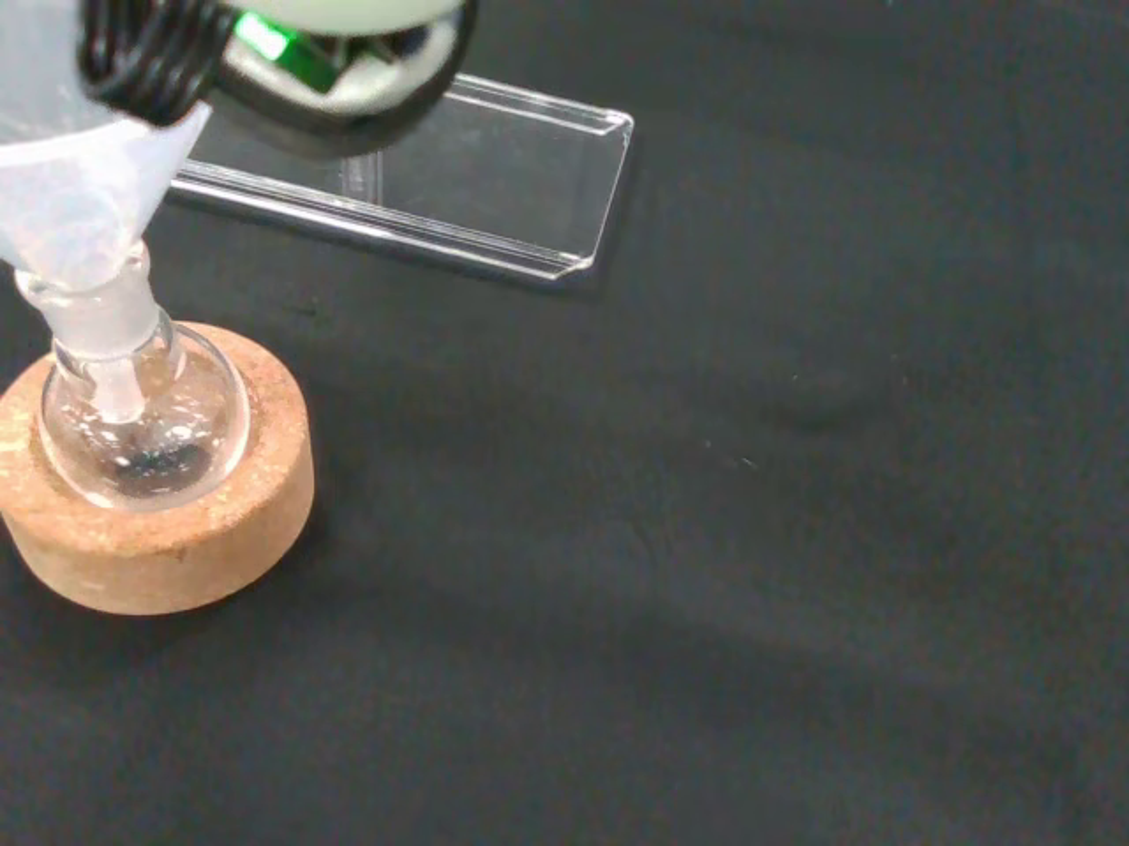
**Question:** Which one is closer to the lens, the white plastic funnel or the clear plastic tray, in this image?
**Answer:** The white plastic funnel is nearer the lens.

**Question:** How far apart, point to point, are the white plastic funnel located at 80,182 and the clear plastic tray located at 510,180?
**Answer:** approx 24.9 centimetres

